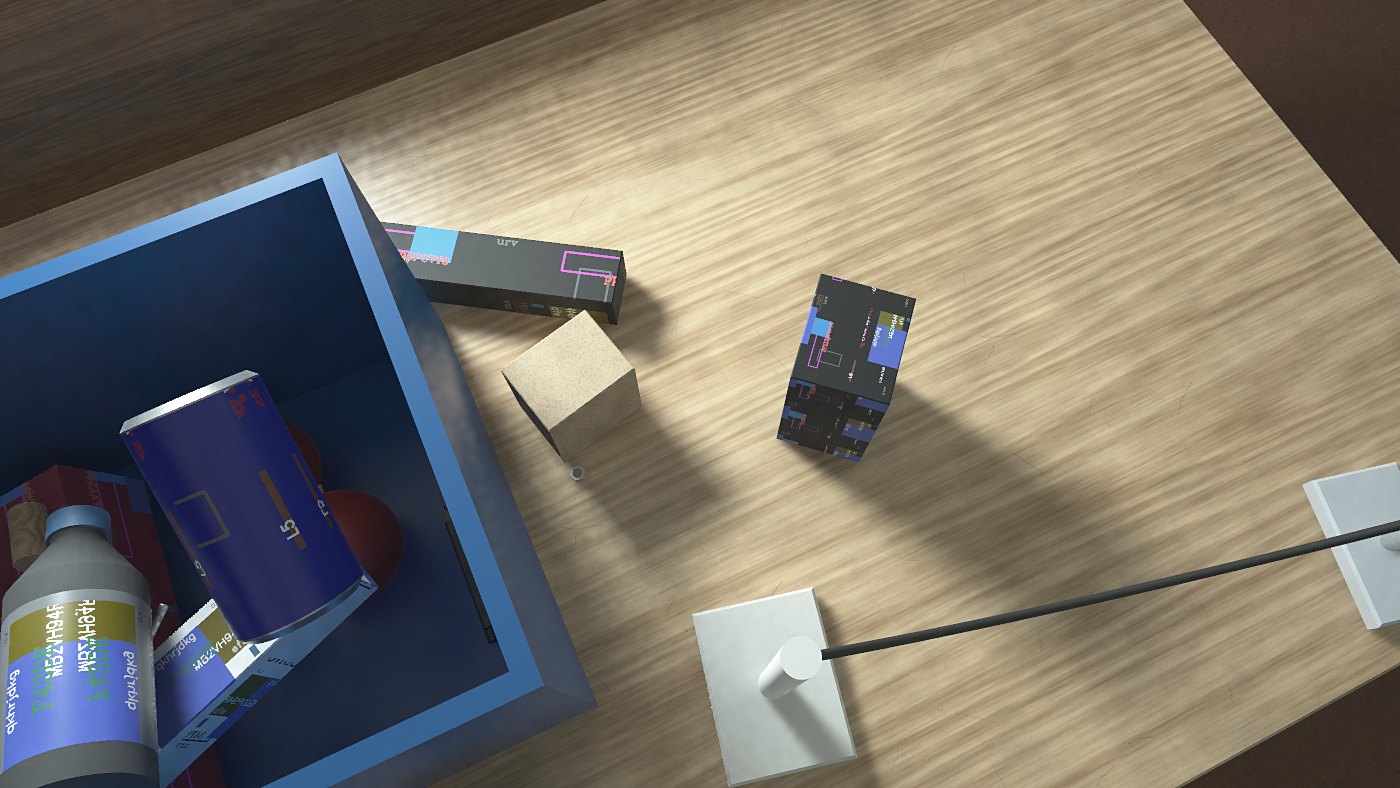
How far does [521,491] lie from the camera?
669 millimetres

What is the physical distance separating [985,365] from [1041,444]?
0.069m

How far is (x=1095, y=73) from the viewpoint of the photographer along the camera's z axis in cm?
79.0

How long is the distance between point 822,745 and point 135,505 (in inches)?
18.74

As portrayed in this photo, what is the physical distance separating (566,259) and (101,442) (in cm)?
33.3

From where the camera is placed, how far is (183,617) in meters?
0.638

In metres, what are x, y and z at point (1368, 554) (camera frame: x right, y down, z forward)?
(0.446, 0.107, 0.635)

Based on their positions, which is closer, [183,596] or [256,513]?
[256,513]

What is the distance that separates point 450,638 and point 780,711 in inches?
8.73

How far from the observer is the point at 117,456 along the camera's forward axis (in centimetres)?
65.7

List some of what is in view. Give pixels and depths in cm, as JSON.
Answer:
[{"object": "can", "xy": [245, 507], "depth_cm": 44.4}]

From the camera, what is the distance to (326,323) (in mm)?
625

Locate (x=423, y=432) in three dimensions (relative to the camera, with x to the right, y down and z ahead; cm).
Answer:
(-13.2, 1.8, 45.3)

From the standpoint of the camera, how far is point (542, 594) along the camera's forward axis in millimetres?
574

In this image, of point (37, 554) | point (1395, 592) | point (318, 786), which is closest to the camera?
point (318, 786)

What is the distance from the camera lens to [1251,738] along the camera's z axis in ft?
2.001

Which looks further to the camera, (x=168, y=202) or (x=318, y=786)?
(x=168, y=202)

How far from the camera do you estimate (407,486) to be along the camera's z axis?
66.8 cm
